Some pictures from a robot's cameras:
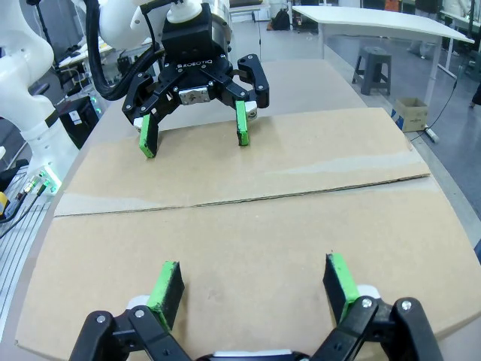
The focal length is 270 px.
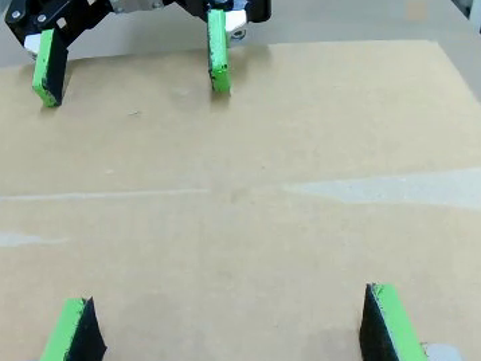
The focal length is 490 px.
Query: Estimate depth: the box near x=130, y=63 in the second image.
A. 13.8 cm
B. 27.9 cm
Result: B
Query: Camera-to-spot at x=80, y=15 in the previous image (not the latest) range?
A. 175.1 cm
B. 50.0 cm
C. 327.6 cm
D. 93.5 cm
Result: C
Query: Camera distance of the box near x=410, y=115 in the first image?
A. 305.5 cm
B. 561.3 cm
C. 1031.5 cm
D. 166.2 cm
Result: D
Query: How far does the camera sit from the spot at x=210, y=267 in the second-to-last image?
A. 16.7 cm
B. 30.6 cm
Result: A
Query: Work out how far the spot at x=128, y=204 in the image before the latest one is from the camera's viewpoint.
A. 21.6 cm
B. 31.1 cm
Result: A
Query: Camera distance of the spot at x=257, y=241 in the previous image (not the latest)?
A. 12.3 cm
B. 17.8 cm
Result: B
